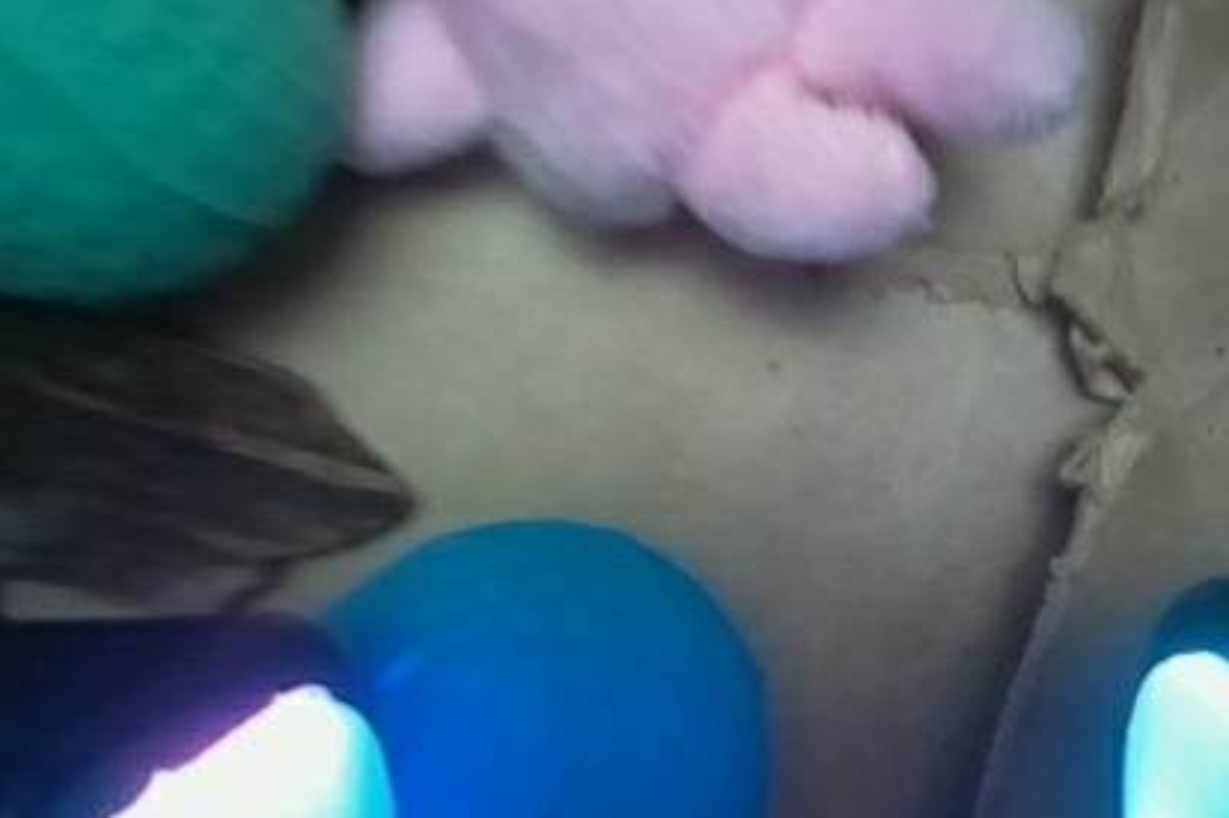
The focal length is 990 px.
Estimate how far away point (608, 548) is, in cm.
8.0
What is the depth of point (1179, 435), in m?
0.099
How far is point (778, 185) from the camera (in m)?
0.076
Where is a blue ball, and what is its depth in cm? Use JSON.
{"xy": [560, 688], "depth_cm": 7.1}
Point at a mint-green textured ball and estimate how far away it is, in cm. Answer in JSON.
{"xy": [78, 28], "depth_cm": 5.9}
